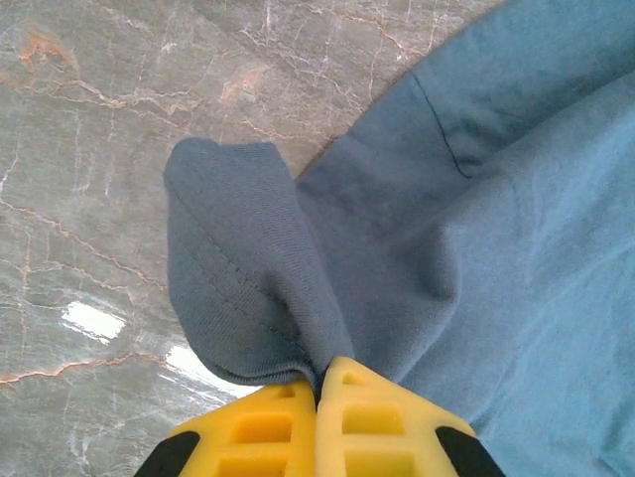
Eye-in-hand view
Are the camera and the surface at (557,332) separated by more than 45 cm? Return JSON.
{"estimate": false}
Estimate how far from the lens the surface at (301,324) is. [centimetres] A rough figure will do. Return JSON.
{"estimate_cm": 9}
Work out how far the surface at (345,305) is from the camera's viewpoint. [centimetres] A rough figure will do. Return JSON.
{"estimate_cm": 18}
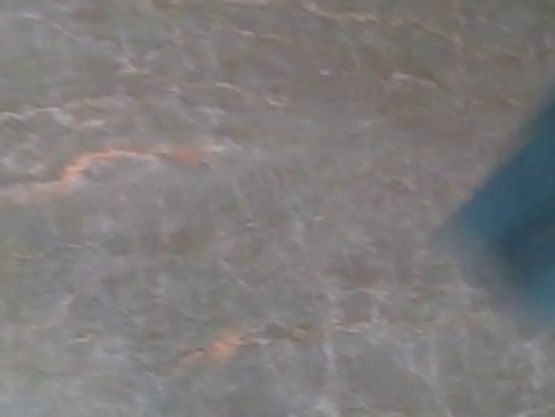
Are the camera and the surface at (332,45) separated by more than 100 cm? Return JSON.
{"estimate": false}
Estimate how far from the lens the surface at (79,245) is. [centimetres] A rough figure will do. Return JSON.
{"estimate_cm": 39}
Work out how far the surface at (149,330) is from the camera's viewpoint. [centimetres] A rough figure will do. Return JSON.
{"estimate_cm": 39}
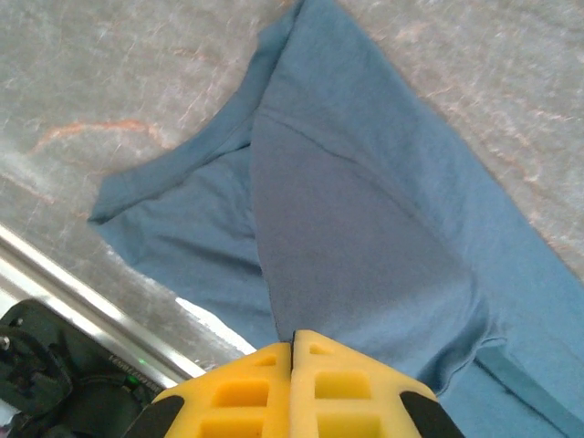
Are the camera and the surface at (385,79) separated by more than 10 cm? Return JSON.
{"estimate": true}
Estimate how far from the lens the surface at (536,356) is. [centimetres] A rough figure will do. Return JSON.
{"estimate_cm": 31}
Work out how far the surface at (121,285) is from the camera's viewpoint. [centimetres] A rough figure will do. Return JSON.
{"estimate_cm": 27}
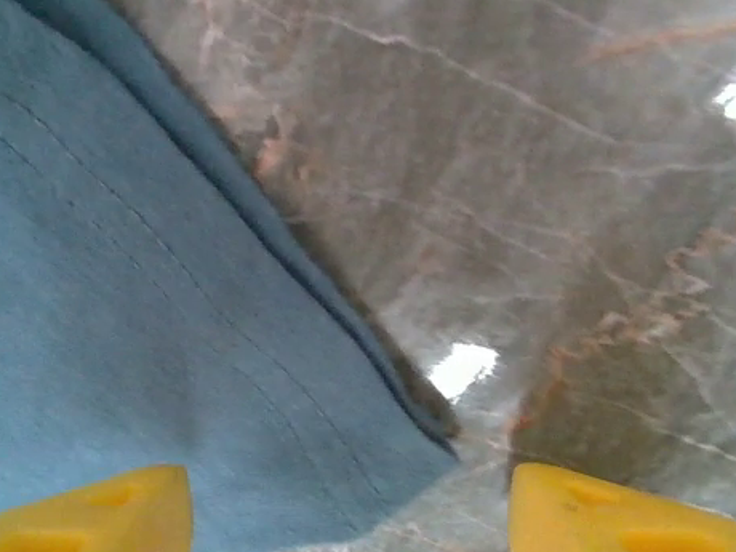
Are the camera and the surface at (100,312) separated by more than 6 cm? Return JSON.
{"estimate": true}
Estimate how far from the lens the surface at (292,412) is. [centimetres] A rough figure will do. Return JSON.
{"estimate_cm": 10}
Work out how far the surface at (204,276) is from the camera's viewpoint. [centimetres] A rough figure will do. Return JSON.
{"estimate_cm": 9}
